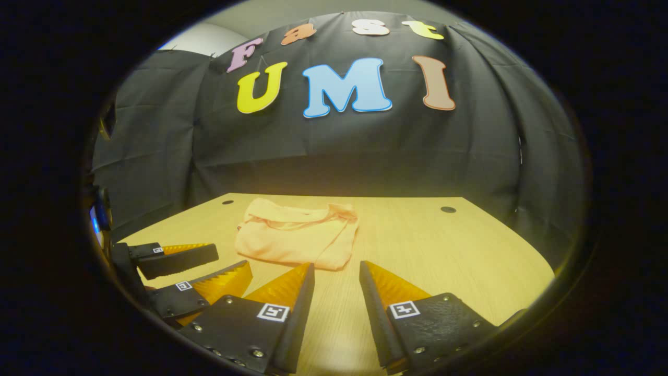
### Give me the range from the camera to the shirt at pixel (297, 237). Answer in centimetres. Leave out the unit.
30.5

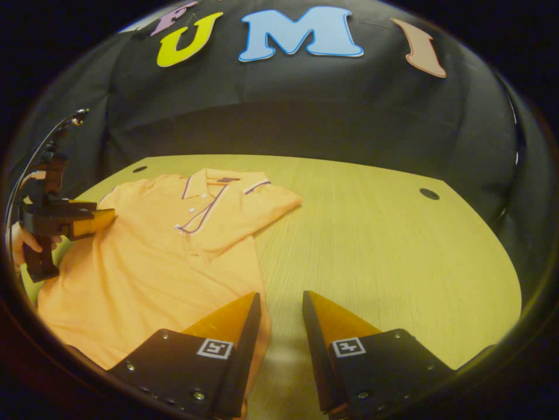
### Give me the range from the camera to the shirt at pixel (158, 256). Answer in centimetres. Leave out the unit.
18.6

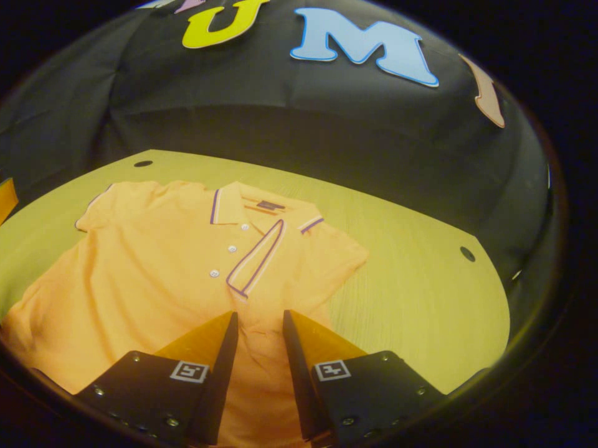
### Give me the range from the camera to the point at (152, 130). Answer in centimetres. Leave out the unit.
47.9

